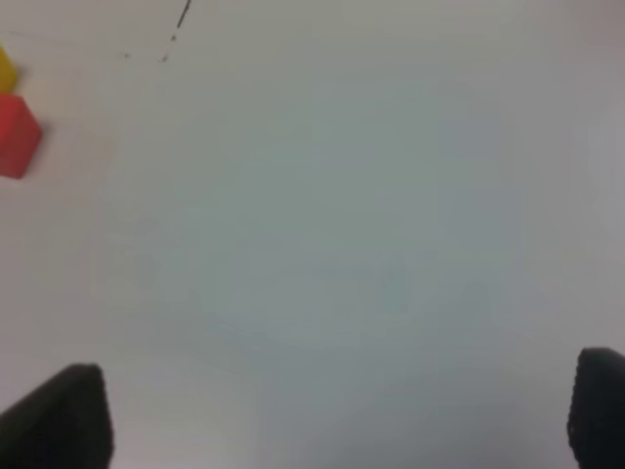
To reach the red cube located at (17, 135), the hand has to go left.
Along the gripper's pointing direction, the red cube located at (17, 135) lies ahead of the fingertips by 10.0 inches.
